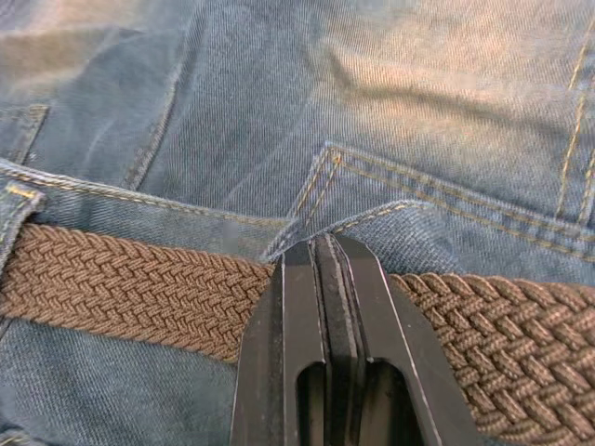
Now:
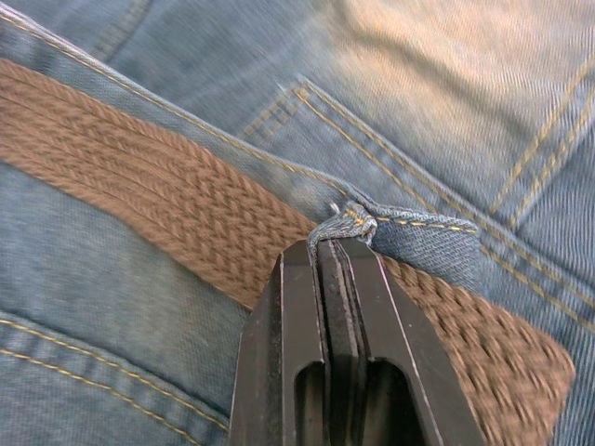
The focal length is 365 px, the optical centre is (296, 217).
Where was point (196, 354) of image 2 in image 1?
hidden
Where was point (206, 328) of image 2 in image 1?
hidden
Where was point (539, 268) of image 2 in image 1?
out of view
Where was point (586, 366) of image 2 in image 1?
out of view
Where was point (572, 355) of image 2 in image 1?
out of view
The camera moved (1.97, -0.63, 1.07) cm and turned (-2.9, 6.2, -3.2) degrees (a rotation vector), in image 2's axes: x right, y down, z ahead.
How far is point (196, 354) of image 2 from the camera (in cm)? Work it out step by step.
Same point in image 1: hidden, so can't triangulate
Depth ≈ 9.6 cm
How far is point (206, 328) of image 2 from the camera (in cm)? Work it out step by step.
Same point in image 1: hidden, so can't triangulate
Depth ≈ 9.9 cm
